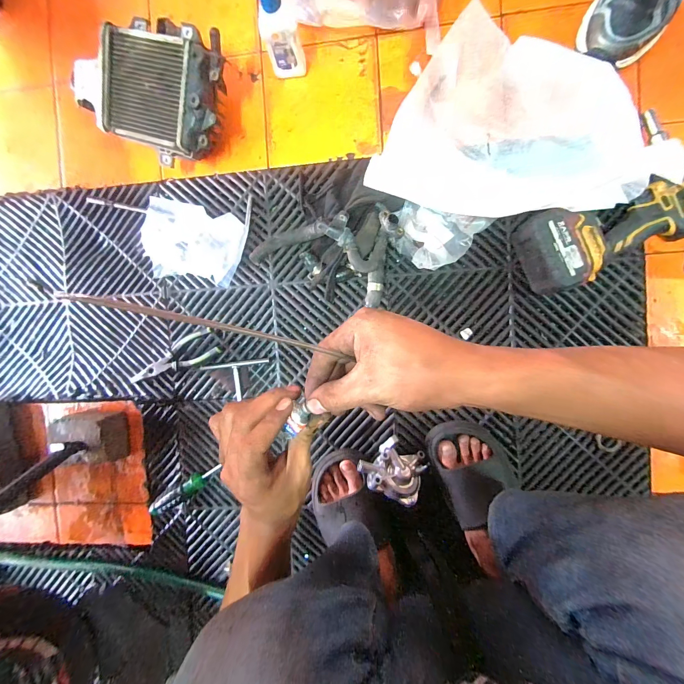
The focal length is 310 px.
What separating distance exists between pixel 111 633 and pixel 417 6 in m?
1.259

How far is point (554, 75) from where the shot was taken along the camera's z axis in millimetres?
481

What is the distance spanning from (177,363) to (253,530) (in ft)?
1.235

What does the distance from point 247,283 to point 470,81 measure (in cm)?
50.2

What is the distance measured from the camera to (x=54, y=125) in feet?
1.922

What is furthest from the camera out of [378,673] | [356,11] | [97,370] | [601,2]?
[97,370]

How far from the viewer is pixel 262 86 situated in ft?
1.786

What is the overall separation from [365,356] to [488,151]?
1.585 ft

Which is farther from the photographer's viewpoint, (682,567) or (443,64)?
(443,64)

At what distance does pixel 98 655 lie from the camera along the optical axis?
0.601m

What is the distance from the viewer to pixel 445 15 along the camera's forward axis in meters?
0.506

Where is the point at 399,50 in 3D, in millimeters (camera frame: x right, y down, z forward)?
(97, -490, 518)

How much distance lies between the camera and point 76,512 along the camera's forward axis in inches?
24.22

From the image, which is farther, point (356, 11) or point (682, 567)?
point (356, 11)

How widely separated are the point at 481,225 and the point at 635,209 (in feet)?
0.705

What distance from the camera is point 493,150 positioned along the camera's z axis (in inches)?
19.58

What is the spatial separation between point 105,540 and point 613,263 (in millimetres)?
1048

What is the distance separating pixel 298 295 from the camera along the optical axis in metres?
0.551

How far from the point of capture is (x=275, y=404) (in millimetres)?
240

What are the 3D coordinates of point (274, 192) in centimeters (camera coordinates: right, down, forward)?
(-12.0, -26.5, 54.7)

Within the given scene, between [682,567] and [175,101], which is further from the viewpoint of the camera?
[175,101]

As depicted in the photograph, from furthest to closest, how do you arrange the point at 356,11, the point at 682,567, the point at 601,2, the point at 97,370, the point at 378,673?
the point at 97,370 > the point at 356,11 > the point at 601,2 > the point at 378,673 > the point at 682,567

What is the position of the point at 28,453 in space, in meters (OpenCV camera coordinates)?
(-0.620, 0.220, 0.610)
